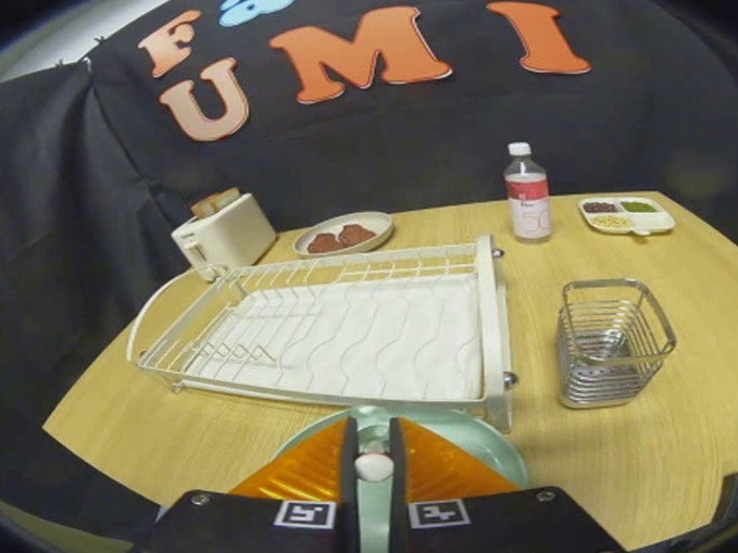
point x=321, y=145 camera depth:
67 cm.
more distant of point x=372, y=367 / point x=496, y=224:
Point x=496, y=224.
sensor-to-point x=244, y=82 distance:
59 cm.
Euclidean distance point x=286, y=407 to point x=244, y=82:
72 cm.
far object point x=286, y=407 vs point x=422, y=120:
Point x=422, y=120.
